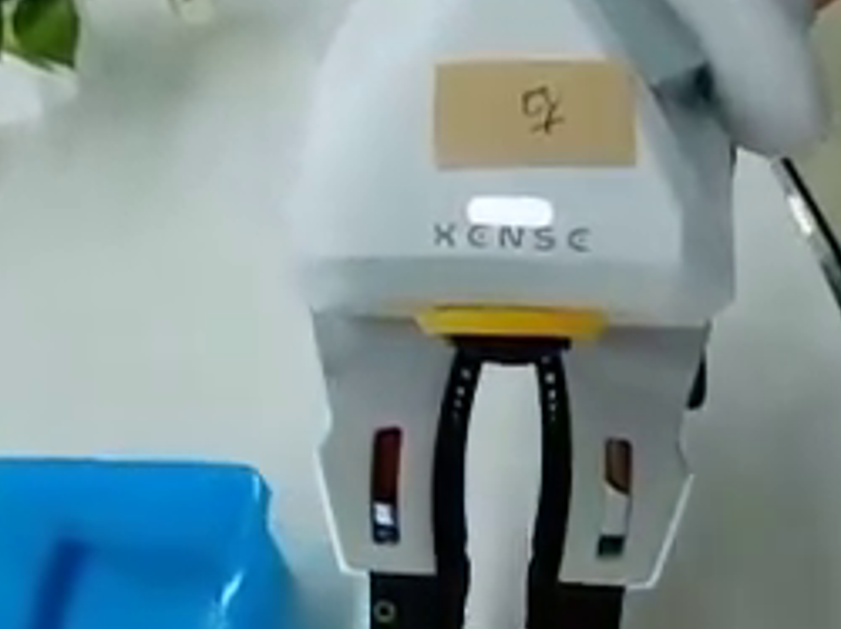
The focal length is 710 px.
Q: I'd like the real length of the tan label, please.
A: 1.0 in.
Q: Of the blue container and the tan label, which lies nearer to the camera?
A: The tan label.
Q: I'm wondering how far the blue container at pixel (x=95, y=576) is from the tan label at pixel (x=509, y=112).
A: 9.8 in.
